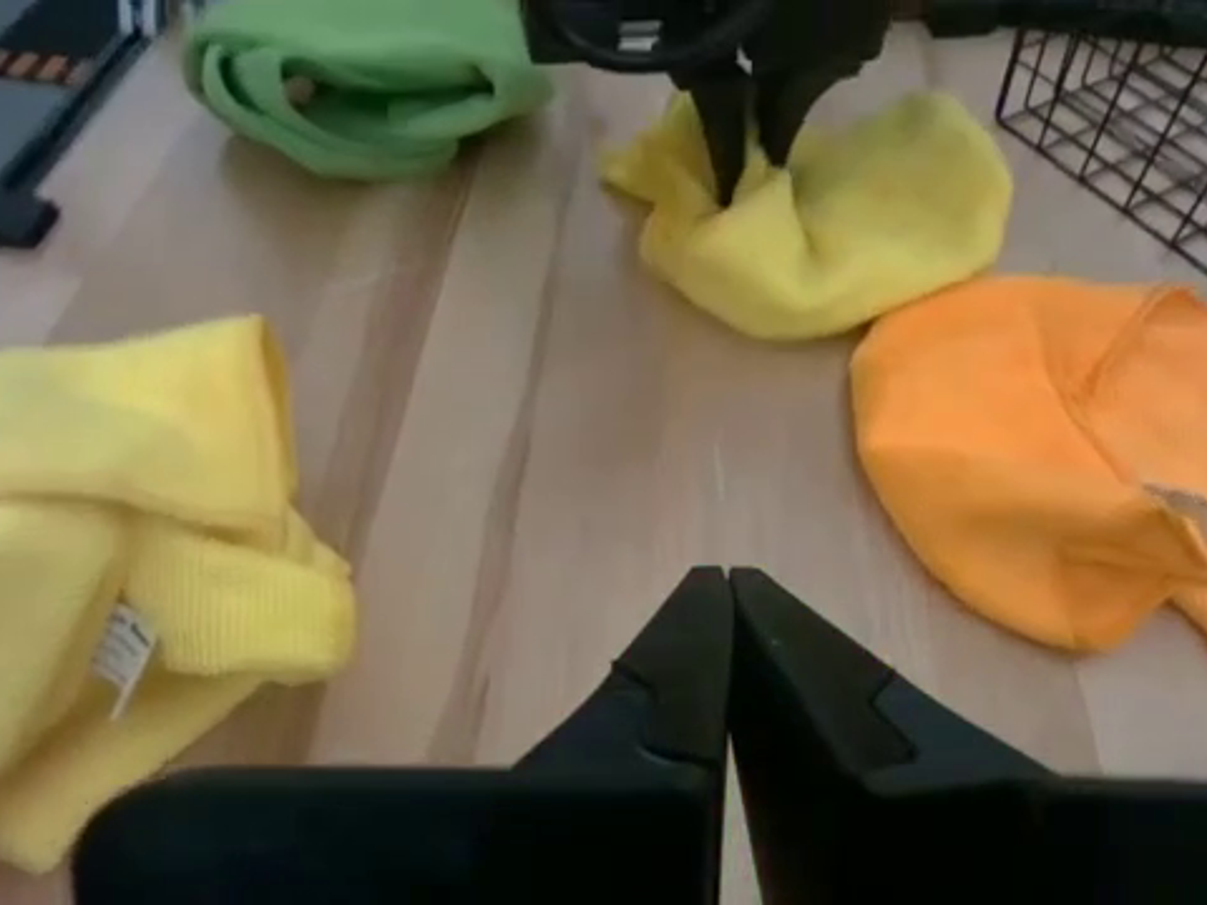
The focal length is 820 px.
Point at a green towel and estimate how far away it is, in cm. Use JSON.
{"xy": [418, 71], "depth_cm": 33.1}
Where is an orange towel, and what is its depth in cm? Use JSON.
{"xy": [1135, 456], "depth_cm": 29.2}
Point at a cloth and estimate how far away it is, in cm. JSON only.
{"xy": [74, 473], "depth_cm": 17.6}
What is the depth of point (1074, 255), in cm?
37.6
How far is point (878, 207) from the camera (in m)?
0.336
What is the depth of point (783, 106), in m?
0.313
